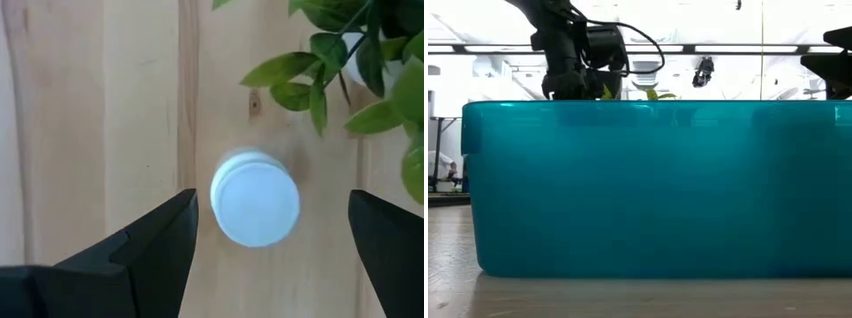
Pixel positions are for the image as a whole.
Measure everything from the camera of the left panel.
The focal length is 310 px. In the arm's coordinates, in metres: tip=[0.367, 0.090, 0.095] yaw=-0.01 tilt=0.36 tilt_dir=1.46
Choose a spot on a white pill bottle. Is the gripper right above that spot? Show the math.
White pill bottle: pixel (254, 203)
Going straight down, the gripper lands at: (271, 196)
Offset right in the picture ≈ -0.006 m
Offset up in the picture ≈ -0.003 m
Picture right, in the arm's axes = (cos(yaw), sin(yaw)) = (cos(-0.01), sin(-0.01)) = (1.000, -0.010)
Picture up, in the arm's axes = (-sin(yaw), cos(yaw)) = (0.010, 1.000)
Move = offset right × picture right + offset up × picture up = -0.006 × (1.000, -0.010) + (-0.003) × (0.010, 1.000) = (-0.006, -0.003) m
New position = tip + move = (0.367, 0.090) + (-0.006, -0.003) = (0.361, 0.087) m
Length of the move = √((-0.006)² + (-0.003)²) = 0.007 m
Lined up (within 0.02 m)? 0.007 < 0.02, so yes
